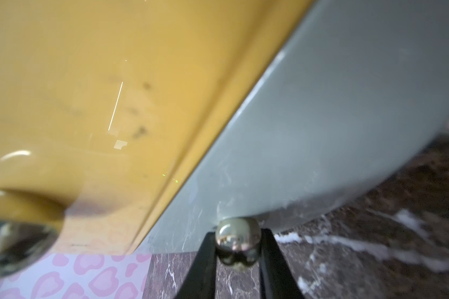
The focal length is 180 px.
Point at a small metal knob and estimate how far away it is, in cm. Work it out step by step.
Position in the image: (238, 231)
Edge pixels: (216, 243), (259, 243)
Size in pixels = 259 − 216 = 43 px
Real size ≈ 1.9 cm
Distance from the camera = focal length × real size / size in pixels = 180 × 1.9 / 43 = 8.0 cm
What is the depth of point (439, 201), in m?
0.074
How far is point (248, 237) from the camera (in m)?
0.080
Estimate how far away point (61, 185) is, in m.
0.056
